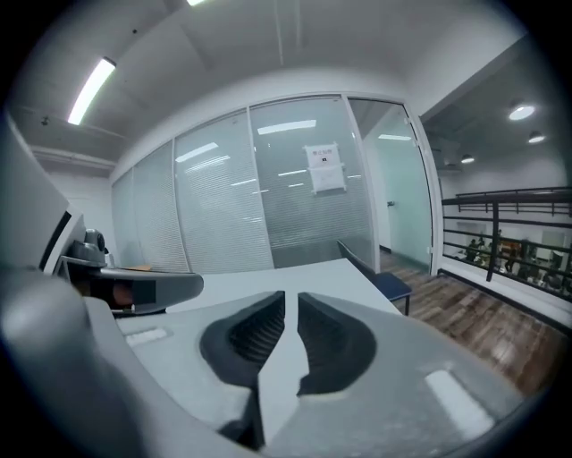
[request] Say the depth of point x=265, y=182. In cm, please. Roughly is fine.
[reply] 139cm, roughly.
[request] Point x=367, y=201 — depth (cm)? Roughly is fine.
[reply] Close to 134cm.
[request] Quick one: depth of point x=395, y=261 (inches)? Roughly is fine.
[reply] Close to 85in.
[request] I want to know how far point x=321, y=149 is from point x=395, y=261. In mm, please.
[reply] Around 2412mm.
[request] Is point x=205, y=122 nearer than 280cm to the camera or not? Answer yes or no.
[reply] Yes
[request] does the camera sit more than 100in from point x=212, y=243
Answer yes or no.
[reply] No
